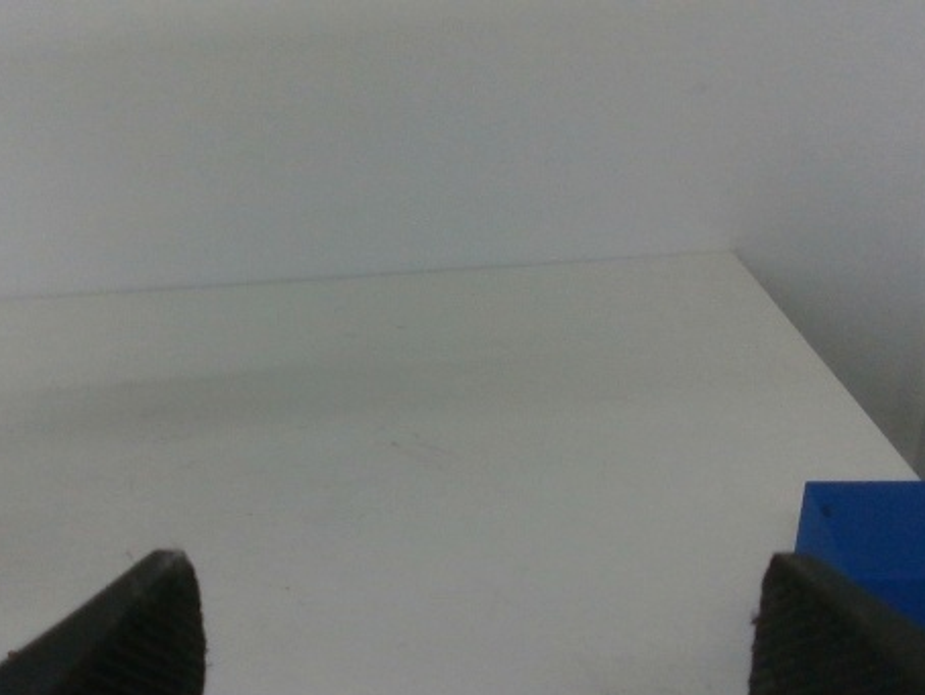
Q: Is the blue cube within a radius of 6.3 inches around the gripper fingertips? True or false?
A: False
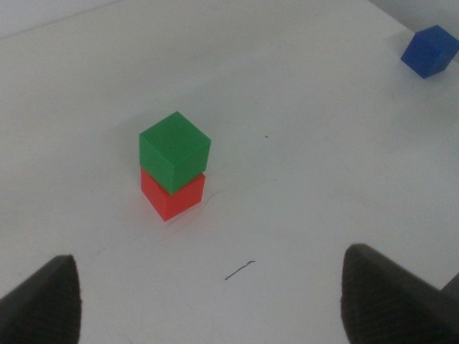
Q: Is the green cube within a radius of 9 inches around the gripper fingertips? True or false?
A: False
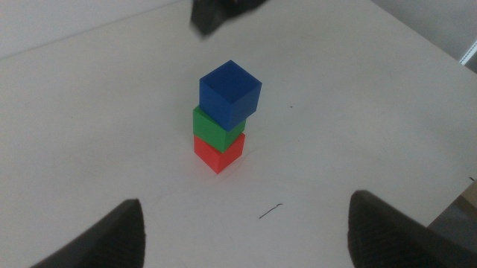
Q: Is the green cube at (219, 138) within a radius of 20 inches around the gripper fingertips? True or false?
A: True
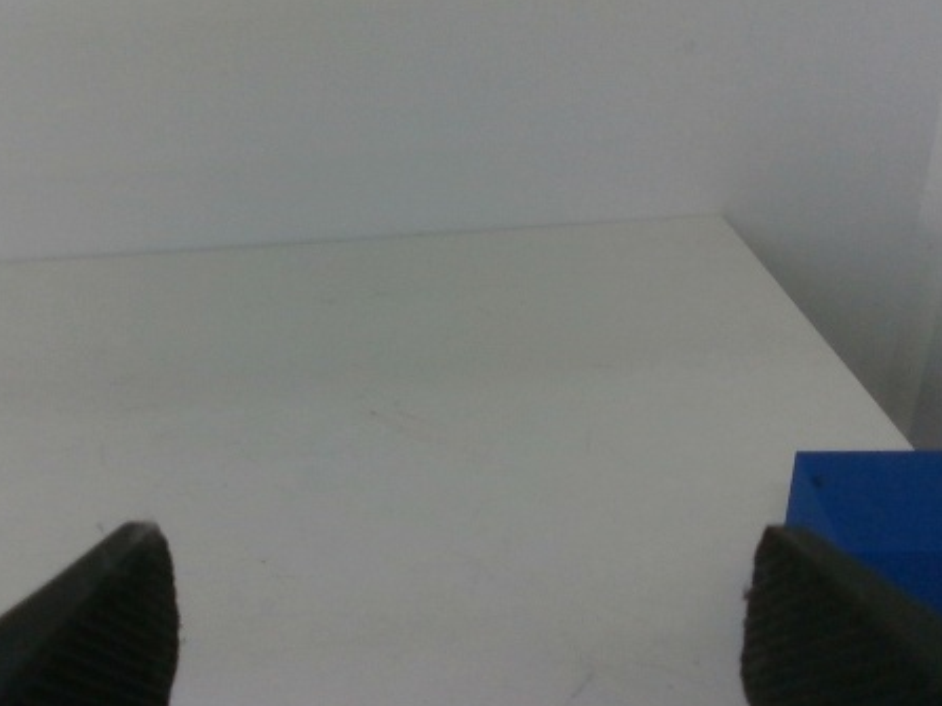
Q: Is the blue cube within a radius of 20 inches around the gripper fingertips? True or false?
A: True
